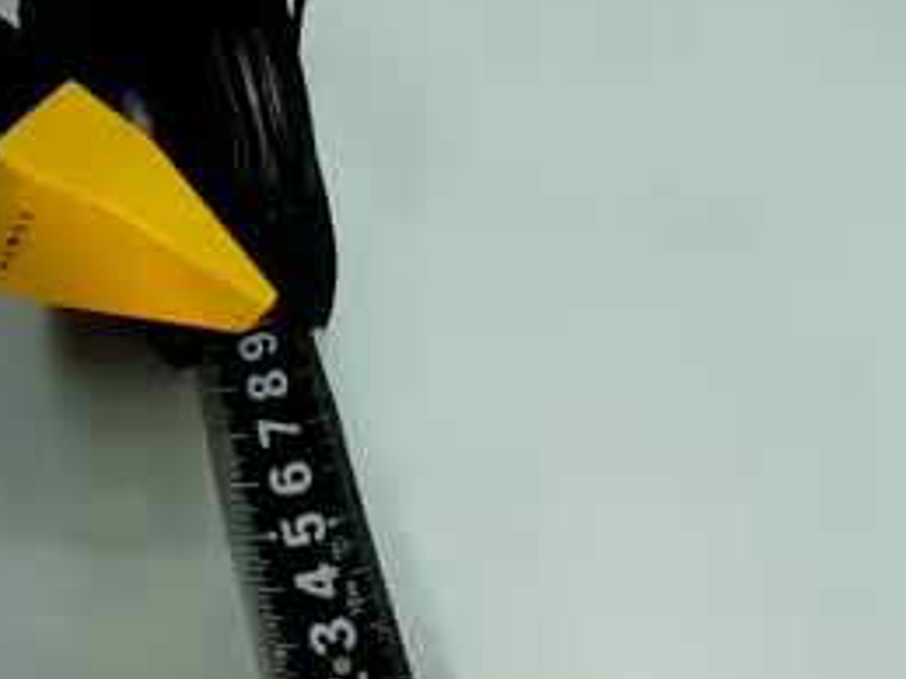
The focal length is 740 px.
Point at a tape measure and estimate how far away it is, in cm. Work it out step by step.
Pixel: (337, 652)
Edge pixels: (249, 591), (377, 556)
Size in pixels = sqrt((377 - 249)**2 + (591 - 556)**2) = 133 px
True size ~ 2.2 cm
Distance = focal length * true size / size in pixels = 740 * 2.2 / 133 = 12.2 cm
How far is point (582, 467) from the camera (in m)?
0.150
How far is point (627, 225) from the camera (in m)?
0.171
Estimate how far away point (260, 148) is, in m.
0.126
